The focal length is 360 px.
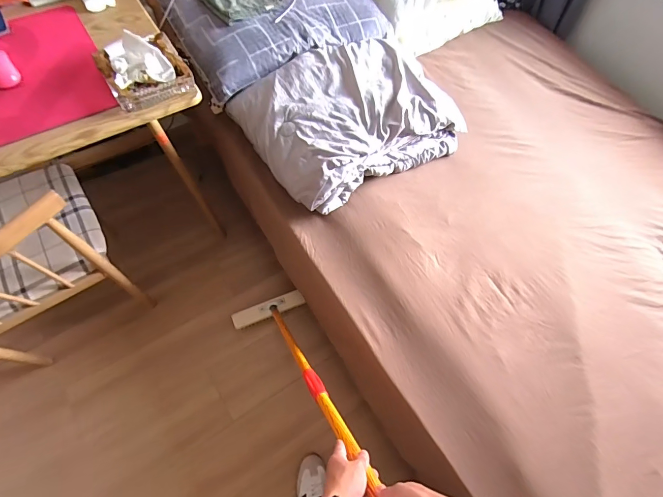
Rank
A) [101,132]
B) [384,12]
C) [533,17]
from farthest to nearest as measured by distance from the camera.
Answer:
[533,17], [384,12], [101,132]

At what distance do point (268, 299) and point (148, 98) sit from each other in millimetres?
804

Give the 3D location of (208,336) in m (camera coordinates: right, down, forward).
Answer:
(-0.466, 0.335, 1.378)

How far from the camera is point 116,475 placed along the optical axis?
3.593 feet

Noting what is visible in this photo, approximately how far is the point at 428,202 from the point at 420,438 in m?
0.632

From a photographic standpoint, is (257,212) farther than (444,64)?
No

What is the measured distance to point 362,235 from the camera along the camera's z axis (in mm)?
1010

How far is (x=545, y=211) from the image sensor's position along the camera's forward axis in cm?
109.6

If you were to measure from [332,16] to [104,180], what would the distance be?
38.01 inches

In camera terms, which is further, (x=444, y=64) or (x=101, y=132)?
(x=444, y=64)

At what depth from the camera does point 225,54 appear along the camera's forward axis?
96.8 centimetres

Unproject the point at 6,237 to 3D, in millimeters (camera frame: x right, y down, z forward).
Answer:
(-637, -22, 710)

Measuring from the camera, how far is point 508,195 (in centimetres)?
110.0

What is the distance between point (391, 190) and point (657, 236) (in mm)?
807

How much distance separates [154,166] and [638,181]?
5.467 ft

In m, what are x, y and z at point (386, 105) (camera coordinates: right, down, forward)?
(0.150, -0.391, 0.993)

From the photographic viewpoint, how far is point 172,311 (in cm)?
136.7

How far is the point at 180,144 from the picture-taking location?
5.220 feet

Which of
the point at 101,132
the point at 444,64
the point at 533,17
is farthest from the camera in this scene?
the point at 533,17

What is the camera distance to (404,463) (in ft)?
3.474

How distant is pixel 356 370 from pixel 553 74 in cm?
125.4

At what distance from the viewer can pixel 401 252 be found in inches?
39.02

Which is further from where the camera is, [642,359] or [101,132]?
[642,359]
